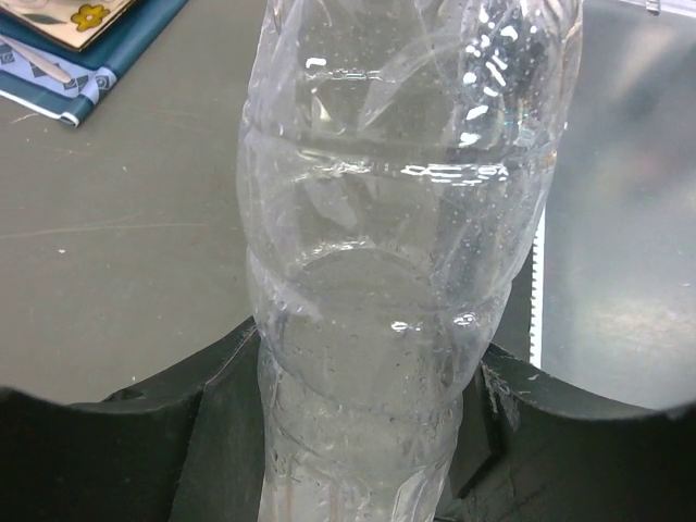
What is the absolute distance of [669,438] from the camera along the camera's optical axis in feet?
0.129

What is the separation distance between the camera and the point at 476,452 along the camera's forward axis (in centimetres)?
9.3

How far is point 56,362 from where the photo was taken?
411 millimetres

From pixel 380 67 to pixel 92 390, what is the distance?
1.394 ft

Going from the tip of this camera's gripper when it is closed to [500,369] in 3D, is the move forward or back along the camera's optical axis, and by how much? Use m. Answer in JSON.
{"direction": "back", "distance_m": 0.059}

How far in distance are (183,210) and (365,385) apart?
452mm

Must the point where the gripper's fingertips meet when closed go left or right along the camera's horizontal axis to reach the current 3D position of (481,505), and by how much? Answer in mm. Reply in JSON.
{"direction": "right", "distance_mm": 26}

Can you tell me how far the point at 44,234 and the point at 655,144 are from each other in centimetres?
77.8

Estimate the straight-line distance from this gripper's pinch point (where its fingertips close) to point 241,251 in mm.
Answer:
345

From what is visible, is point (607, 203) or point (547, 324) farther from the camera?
point (607, 203)

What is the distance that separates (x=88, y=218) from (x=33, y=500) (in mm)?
501

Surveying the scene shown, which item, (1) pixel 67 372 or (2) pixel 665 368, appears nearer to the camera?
(1) pixel 67 372

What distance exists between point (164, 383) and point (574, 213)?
559mm

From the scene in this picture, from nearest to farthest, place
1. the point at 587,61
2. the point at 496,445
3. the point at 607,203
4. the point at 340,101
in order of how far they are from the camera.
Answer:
the point at 496,445, the point at 340,101, the point at 607,203, the point at 587,61

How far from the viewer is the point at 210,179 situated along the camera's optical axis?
1.624 ft

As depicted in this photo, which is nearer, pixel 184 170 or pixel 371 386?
pixel 371 386

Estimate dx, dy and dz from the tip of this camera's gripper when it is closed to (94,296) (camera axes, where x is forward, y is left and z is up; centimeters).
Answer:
(28.7, 27.0, -1.7)

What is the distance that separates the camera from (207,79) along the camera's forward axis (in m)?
0.540

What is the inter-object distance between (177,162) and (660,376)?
60.7cm

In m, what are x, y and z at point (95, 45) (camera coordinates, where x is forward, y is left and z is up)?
(0.529, 0.325, 0.272)

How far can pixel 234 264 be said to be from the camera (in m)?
0.465

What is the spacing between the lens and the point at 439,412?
0.081 m

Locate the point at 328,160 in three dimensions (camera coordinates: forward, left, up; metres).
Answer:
(0.133, 0.008, 0.032)

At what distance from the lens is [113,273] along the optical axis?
1.464 feet

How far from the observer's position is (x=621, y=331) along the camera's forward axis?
0.489 m

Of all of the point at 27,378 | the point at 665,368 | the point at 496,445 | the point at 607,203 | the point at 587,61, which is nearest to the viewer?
the point at 496,445

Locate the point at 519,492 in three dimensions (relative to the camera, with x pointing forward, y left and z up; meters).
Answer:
(0.069, -0.027, -0.038)
